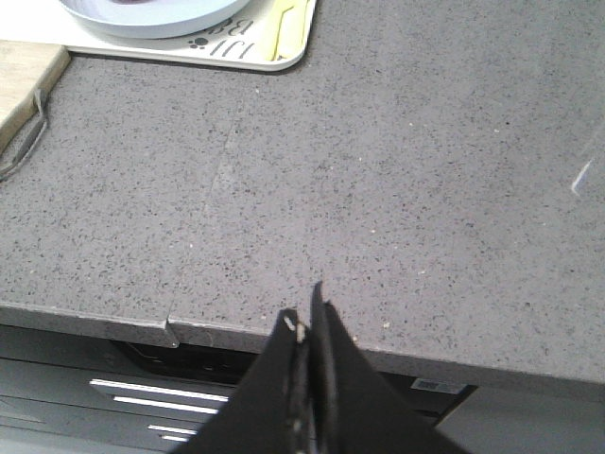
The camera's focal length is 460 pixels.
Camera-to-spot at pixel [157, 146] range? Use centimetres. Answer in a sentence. As far as I can tell, the spot at pixel [157, 146] is 39.0 centimeters from the camera.
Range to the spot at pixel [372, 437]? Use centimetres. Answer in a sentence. The distance between the lens and the spot at pixel [372, 437] is 6.3 centimeters.
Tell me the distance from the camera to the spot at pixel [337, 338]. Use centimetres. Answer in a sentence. The range from the camera to the spot at pixel [337, 338] is 9.5 centimeters.
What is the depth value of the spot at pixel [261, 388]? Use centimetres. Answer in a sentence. The spot at pixel [261, 388] lies at roughly 7.8 centimeters from the camera.
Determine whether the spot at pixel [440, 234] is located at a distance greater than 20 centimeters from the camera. yes
